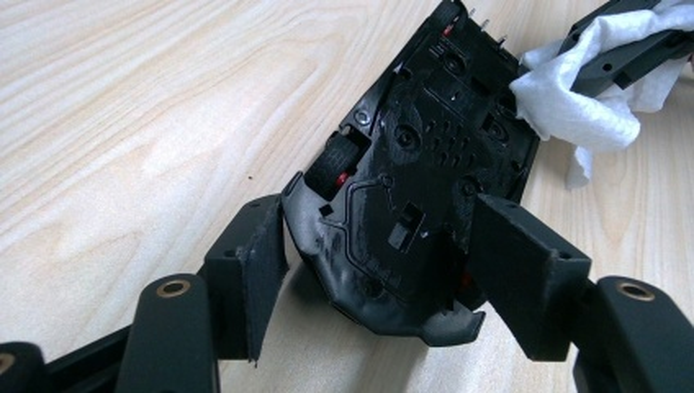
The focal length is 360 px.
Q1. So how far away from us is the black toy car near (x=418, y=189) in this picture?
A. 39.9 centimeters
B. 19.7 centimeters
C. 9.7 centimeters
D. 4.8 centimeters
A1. C

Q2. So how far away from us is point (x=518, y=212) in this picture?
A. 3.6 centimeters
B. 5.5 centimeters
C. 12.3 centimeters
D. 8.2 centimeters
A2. D

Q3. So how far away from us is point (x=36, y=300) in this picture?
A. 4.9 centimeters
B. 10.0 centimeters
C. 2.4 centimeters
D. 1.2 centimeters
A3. B

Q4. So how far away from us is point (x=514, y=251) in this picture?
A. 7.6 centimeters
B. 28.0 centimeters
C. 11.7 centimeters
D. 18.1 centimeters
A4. A

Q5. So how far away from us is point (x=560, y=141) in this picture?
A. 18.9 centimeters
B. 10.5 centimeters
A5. A

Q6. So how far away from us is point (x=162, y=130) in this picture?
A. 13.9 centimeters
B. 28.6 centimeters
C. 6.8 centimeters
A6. A

